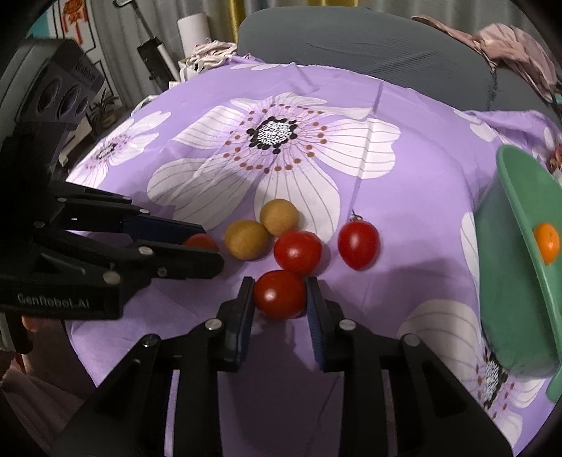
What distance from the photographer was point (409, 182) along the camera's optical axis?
149mm

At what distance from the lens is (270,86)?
31.5 cm

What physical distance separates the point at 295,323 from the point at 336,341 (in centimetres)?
4.5

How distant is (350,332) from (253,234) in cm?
8.2

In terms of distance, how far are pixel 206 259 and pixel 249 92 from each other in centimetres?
31.9

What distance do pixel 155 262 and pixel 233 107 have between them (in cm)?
21.7

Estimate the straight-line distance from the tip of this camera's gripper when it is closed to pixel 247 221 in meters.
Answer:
0.049

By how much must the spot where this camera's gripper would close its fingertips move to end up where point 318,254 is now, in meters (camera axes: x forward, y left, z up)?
(-0.007, -0.020, 0.022)

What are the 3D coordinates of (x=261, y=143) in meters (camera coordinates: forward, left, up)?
(0.200, 0.020, 0.085)

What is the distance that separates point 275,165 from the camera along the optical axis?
0.620ft

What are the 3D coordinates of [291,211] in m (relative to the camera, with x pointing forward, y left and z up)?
(0.141, -0.006, 0.012)

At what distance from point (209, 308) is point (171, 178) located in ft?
0.414

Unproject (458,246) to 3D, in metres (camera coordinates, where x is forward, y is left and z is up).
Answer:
(0.103, -0.112, -0.010)

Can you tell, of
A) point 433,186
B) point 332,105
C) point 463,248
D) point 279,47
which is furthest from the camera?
point 279,47

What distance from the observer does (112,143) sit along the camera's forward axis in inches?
11.14

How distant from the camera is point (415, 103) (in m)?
0.285

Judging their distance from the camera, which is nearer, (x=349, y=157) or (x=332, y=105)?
(x=349, y=157)

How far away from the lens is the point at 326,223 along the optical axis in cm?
15.5

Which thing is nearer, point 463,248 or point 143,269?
point 143,269

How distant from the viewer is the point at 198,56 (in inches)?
20.38

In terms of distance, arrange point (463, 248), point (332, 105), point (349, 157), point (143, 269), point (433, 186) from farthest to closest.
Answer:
1. point (332, 105)
2. point (349, 157)
3. point (433, 186)
4. point (463, 248)
5. point (143, 269)

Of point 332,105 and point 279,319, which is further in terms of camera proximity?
point 332,105

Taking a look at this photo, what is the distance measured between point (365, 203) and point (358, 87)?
0.289 m

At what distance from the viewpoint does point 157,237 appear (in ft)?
0.418

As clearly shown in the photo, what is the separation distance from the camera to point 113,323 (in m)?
0.096

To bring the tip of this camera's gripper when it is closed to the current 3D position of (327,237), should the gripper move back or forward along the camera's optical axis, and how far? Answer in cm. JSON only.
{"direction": "forward", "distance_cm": 2.0}

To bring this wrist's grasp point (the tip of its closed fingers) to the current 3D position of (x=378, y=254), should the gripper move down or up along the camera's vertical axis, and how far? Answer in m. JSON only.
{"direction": "up", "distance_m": 0.020}
